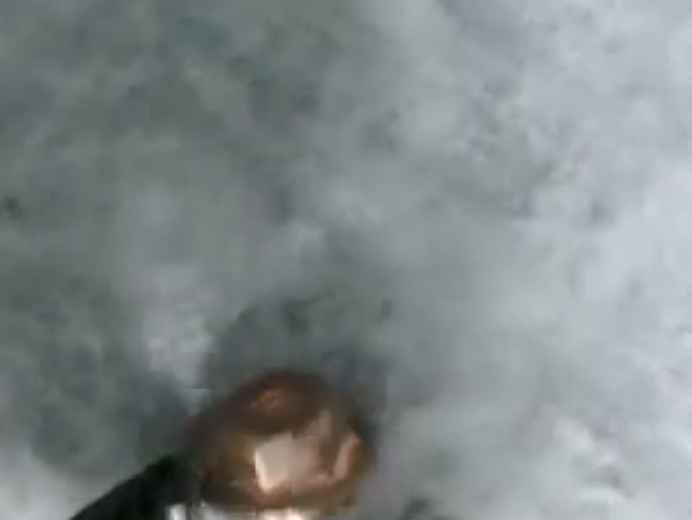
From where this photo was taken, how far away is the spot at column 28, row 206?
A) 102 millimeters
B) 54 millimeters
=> A
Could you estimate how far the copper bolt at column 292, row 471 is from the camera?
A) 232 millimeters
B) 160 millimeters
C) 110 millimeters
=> C
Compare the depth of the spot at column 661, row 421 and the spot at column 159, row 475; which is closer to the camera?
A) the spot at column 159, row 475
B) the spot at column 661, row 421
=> A
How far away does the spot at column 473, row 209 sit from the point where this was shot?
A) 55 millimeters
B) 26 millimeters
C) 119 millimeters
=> C
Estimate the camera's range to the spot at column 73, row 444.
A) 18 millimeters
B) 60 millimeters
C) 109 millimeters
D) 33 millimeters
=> C
